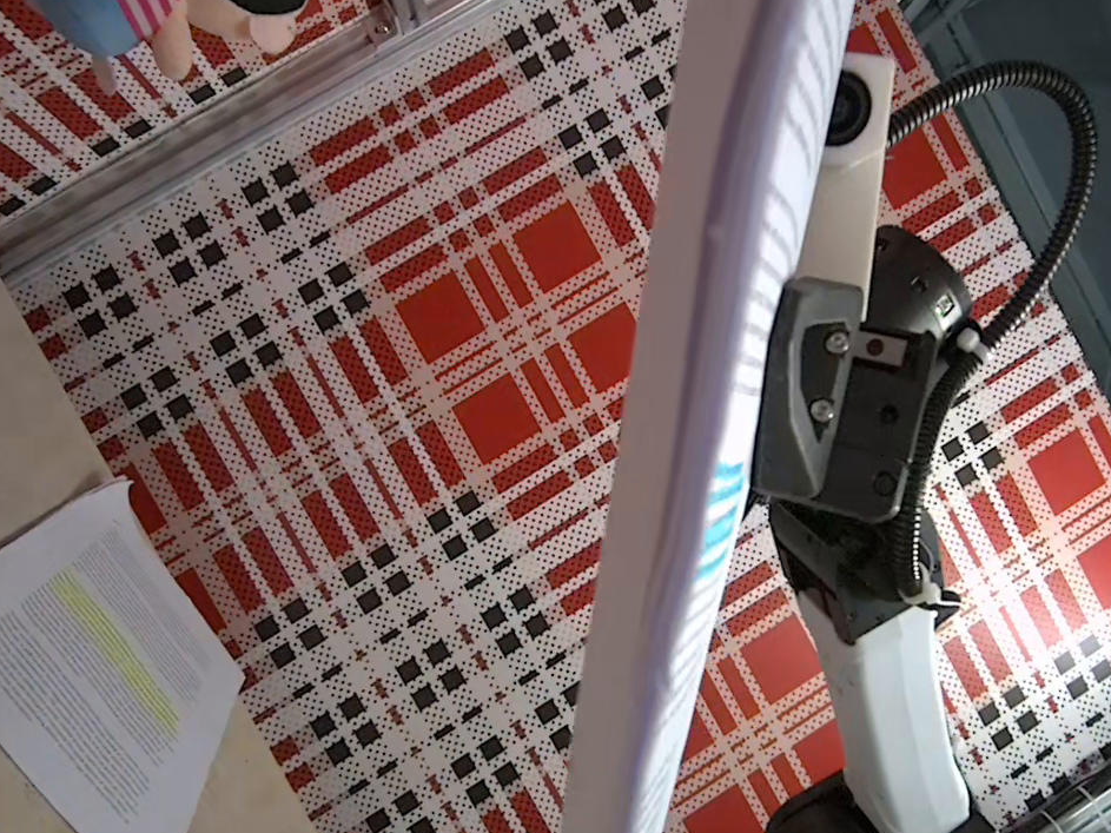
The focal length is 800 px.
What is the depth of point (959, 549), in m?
0.856
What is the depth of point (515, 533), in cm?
83.9
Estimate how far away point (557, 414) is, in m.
0.841
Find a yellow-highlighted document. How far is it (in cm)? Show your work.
Location: (93, 678)
Opposite edges: (7, 541), (196, 812)
Size in the image = √((196 − 7)² + (812 − 541)²) = 330 px
Real size ≈ 22.0 cm
Distance from the camera = focal length × real size ÷ size in the image = 800 × 22.0 ÷ 330 = 53.3 cm
